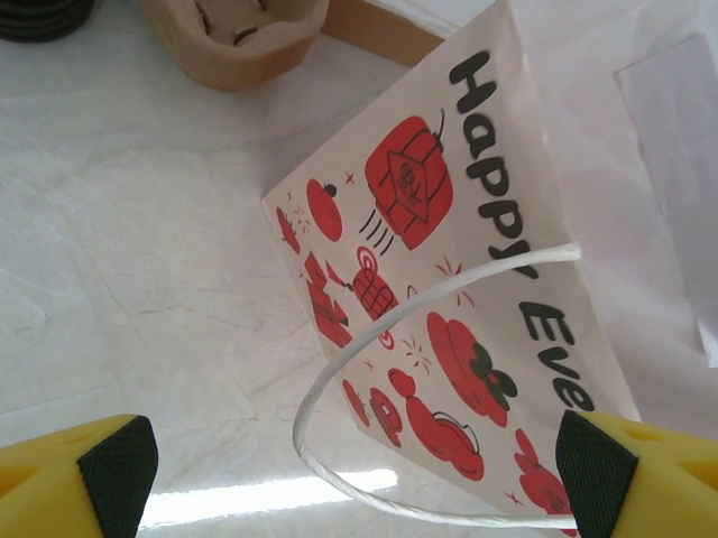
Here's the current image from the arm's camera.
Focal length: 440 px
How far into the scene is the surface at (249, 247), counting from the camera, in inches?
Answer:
About 13.5 inches.
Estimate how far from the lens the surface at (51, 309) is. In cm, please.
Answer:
About 28.5 centimetres.
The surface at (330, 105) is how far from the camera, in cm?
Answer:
About 37.9 centimetres.
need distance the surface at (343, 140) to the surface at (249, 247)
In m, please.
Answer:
About 0.160 metres.
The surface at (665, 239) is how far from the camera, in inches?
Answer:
About 8.5 inches.
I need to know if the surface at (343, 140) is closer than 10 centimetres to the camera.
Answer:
No.
